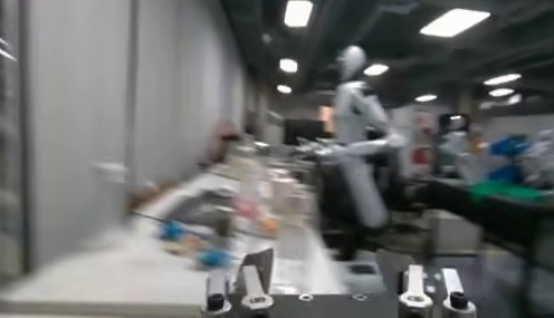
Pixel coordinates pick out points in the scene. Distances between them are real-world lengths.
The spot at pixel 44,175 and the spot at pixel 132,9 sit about 1.634m from each other.
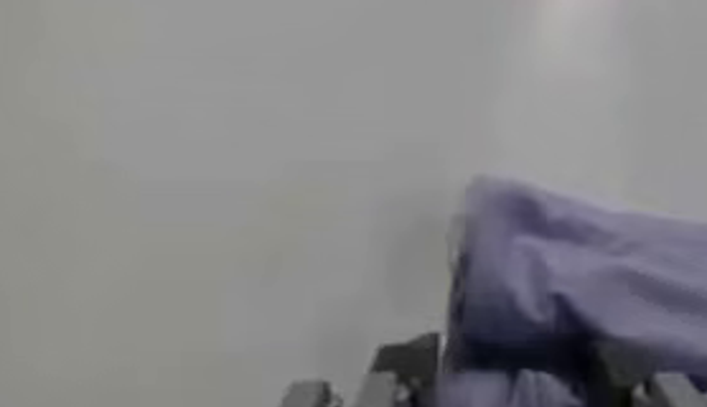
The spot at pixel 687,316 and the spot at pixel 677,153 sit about 0.079m from each other.
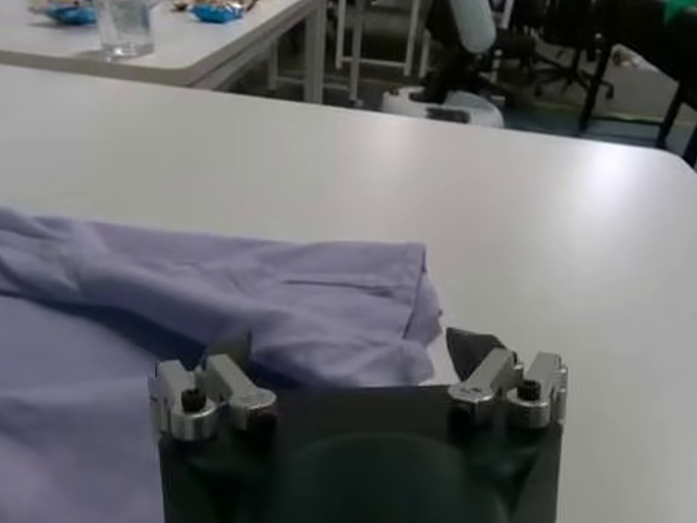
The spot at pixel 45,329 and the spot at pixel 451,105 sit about 2.252m from each other.
